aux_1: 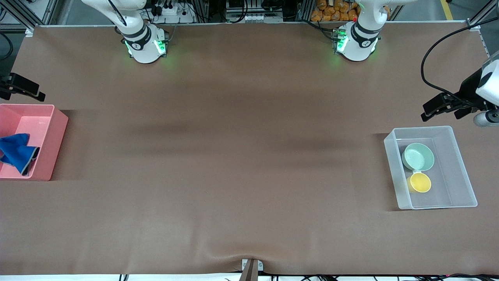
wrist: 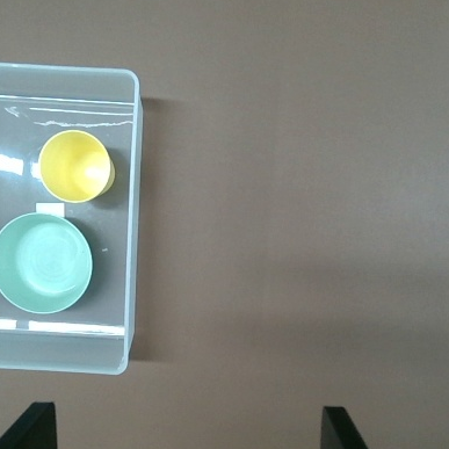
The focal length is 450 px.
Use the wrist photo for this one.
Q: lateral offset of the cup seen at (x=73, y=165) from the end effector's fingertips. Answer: Left by 16.0 cm
